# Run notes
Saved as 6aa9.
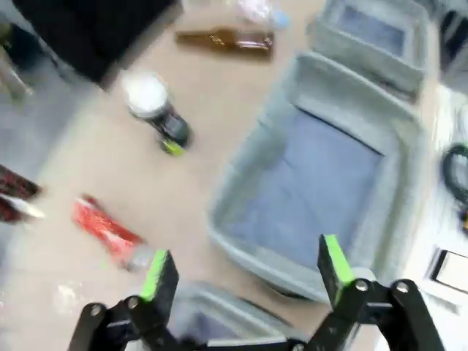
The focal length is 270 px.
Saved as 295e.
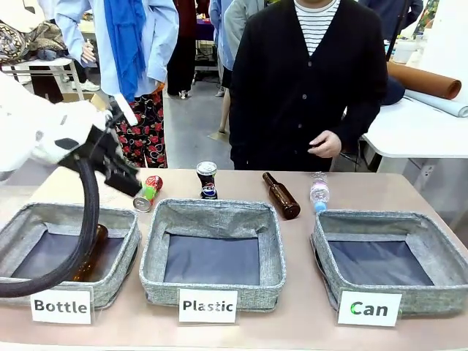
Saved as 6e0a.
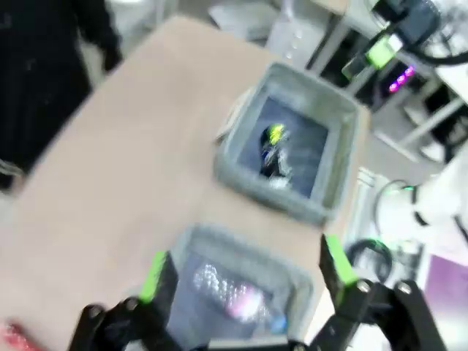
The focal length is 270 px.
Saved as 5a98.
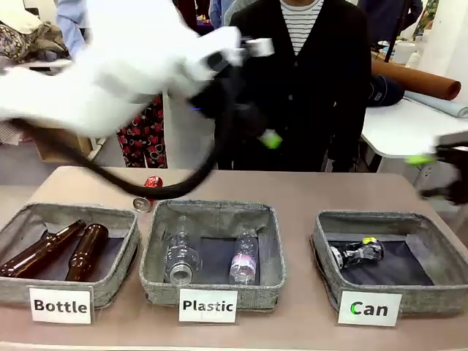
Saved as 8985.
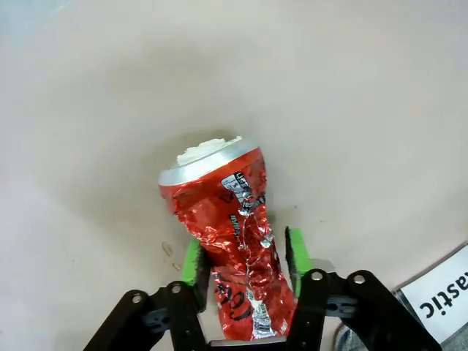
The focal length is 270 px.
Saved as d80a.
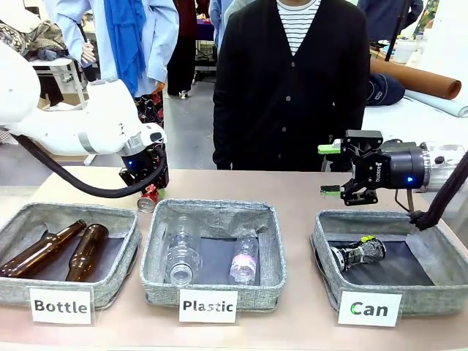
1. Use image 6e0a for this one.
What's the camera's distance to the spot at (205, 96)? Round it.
~21 inches
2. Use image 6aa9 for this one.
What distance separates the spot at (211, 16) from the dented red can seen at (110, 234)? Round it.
~19 inches
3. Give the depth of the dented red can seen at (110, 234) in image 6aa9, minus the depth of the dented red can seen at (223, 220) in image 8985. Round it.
8 inches
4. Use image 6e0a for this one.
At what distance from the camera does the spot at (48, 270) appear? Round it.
~14 inches
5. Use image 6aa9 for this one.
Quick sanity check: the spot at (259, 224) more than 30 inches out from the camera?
no
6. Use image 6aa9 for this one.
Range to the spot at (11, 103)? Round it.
~62 inches
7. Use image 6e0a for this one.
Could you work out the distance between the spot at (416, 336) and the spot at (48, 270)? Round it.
~19 inches
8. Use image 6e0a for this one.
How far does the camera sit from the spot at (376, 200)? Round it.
~27 inches
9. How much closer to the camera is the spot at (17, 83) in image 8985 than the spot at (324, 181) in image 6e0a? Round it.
16 inches
